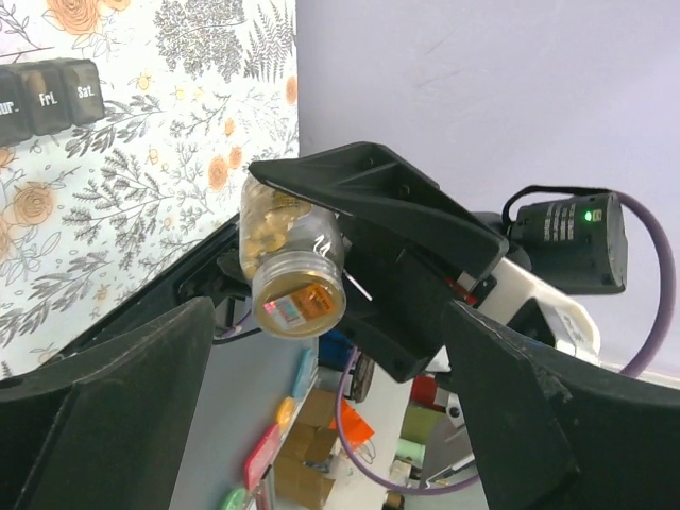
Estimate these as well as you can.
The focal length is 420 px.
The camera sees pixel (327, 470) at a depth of 2.13 meters.
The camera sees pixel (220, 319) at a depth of 0.54 meters.
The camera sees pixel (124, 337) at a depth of 0.10 meters.
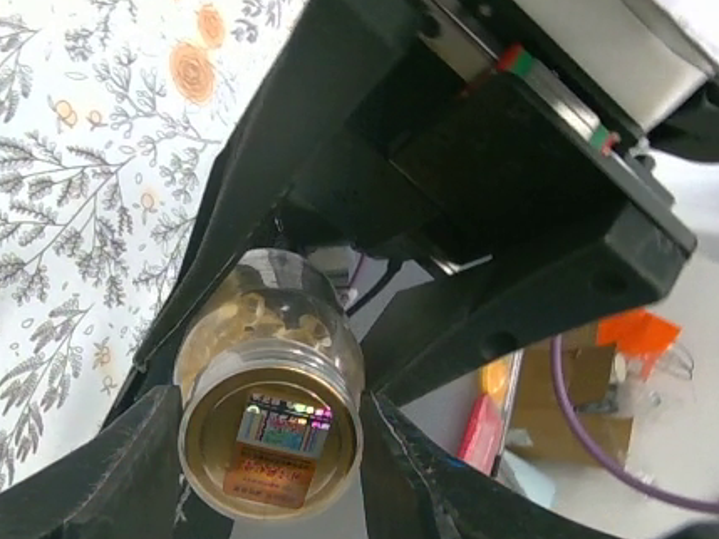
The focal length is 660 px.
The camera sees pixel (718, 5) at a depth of 0.10 meters.
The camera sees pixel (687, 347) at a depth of 2.45 meters.
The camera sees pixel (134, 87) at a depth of 0.38 meters.
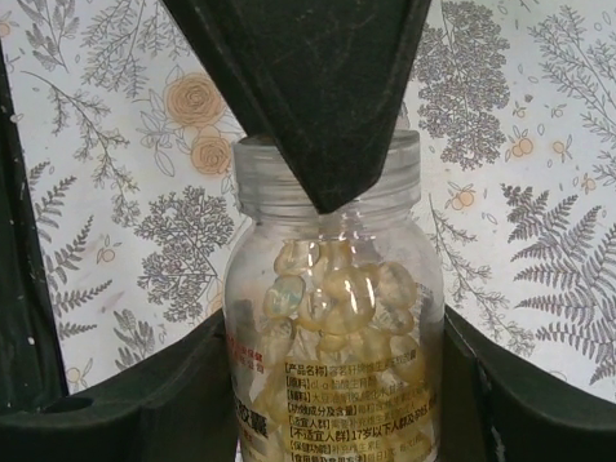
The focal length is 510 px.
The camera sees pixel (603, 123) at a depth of 0.35 meters.
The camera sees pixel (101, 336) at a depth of 0.31 meters.
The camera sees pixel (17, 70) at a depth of 0.35 meters.
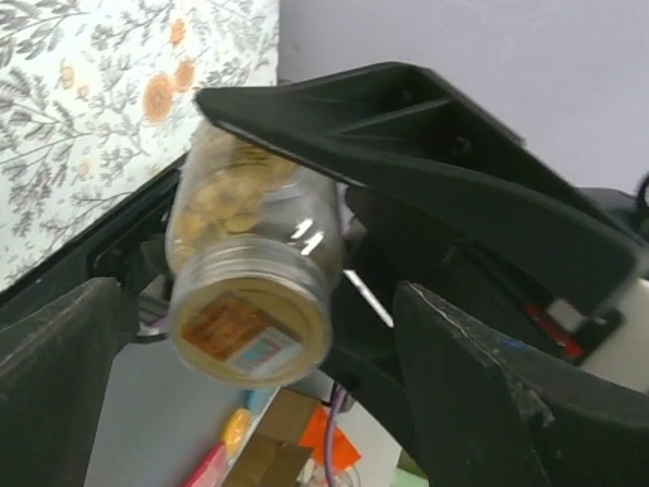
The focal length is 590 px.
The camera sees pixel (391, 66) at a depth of 0.20 meters.
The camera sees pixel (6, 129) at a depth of 0.32 meters.
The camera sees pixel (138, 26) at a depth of 0.41 meters.
